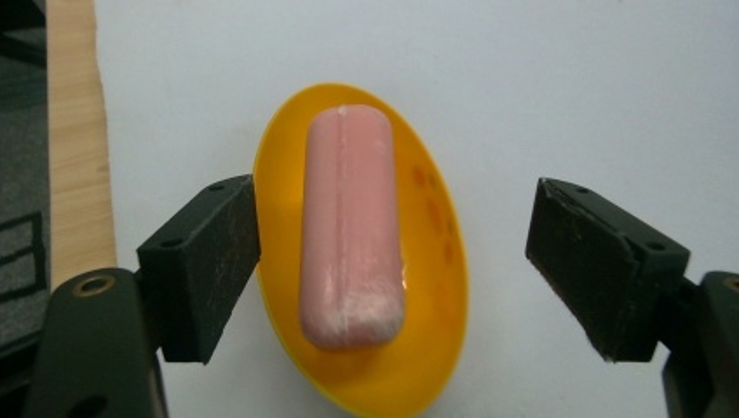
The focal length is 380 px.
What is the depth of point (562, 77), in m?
0.241
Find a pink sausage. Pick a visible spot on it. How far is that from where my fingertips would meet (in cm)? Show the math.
Where the fingertips would meet: pixel (386, 192), depth ~ 10.8 cm
Pink sausage: pixel (349, 227), depth ~ 11.5 cm
Ahead = object depth - fingertip depth = 11.5 - 10.8 = 0.7 cm
Right of the fingertips ~ -1.1 cm
Down from the fingertips ~ 1.0 cm
Total distance = sqrt(ahead**2 + right**2 + down**2) = sqrt(0.7**2 + (-1.1)**2 + 1.0**2) = 1.6 cm
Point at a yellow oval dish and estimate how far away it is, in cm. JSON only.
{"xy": [436, 288], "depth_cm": 13.9}
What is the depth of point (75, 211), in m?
0.209
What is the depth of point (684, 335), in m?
0.068
